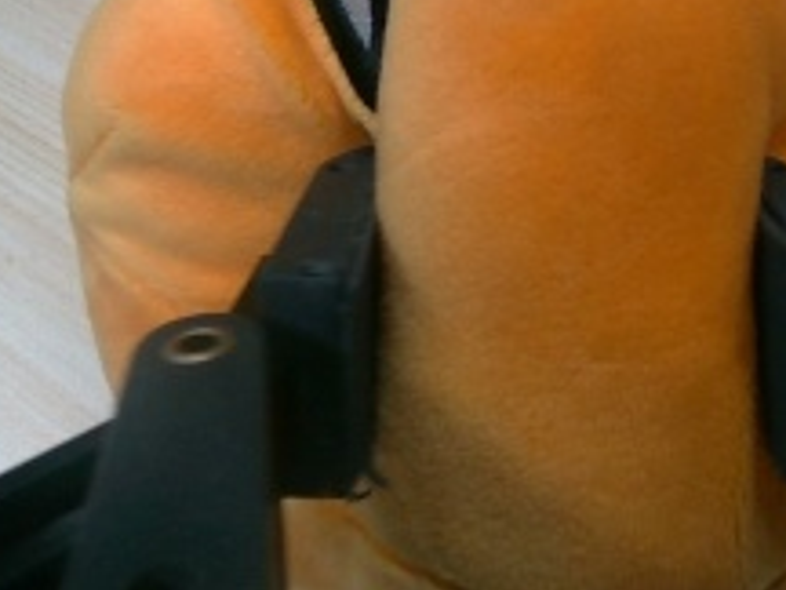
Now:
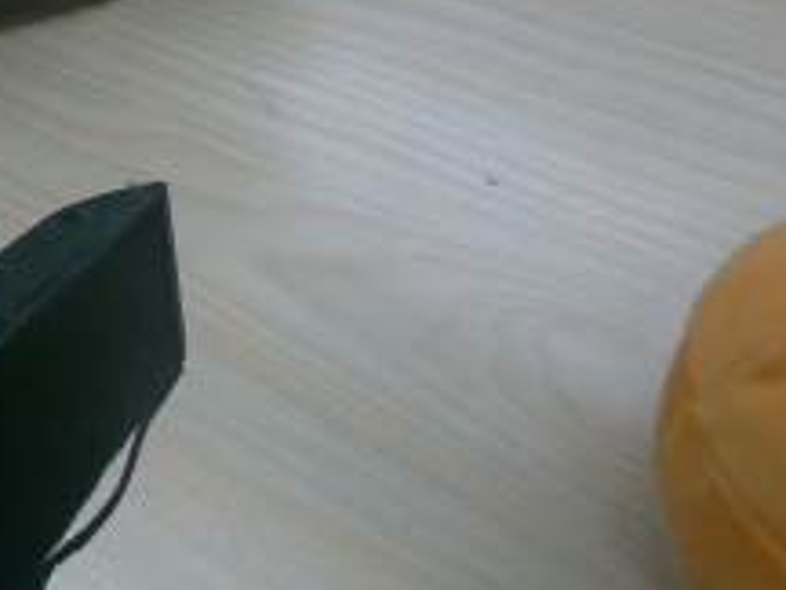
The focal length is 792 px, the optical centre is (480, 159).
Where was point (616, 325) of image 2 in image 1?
out of view
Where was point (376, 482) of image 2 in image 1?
hidden
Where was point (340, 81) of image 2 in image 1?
out of view
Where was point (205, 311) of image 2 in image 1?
hidden
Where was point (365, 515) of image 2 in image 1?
hidden
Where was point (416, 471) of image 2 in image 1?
hidden
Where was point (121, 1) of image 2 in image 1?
out of view
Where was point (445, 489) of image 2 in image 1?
hidden
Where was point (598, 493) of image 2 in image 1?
out of view
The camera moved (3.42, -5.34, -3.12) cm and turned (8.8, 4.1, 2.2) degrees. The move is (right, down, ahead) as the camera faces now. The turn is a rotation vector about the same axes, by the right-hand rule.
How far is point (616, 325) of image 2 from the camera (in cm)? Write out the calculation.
Match in image 1: out of view, so can't triangulate
Estimated depth ≈ 22.9 cm
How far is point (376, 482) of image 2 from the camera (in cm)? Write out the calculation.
Match in image 1: hidden, so can't triangulate
Estimated depth ≈ 21.0 cm
